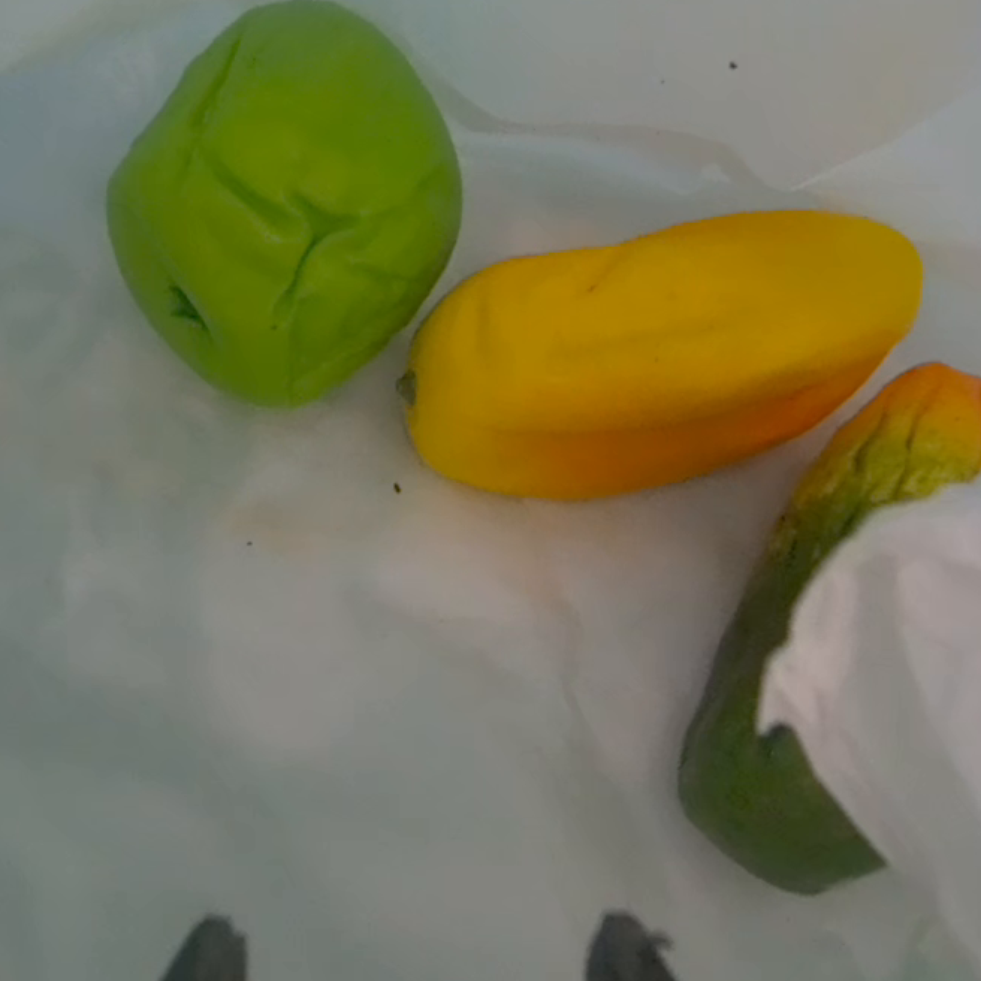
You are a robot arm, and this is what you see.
Prompt: Cutting a strip off one side of this photo to lose the long yellow fruit near x=604, y=370 but keep the green fruit near x=286, y=189, which side should I cut, left or right?
[A] right
[B] left
Response: [A] right

Prompt: For a loop over y counting down from height-1 in top-left-origin pixel coordinates, which is reached first, the green fruit near x=286, y=189 or the long yellow fruit near x=604, y=370?
[A] the long yellow fruit
[B] the green fruit
Response: [A] the long yellow fruit

Prompt: If the long yellow fruit near x=604, y=370 were nudged slightly rightward in the image, would it get farther sideways from the green fruit near x=286, y=189?
[A] yes
[B] no
Response: [A] yes

Prompt: If a scanner read this picture from top to bottom, which of the green fruit near x=286, y=189 or the long yellow fruit near x=604, y=370 would get scanned first?
[A] the green fruit
[B] the long yellow fruit
Response: [A] the green fruit

